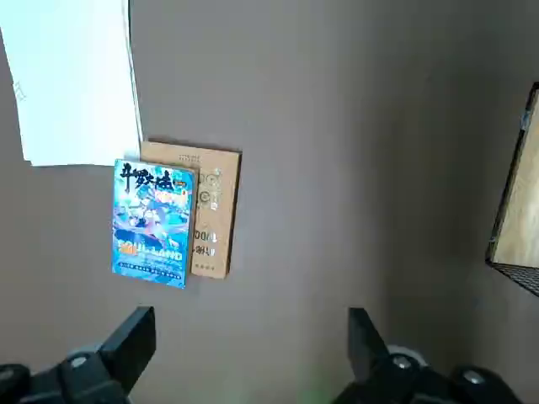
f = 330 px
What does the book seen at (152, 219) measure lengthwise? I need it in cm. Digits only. 21.1
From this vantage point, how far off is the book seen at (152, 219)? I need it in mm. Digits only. 564
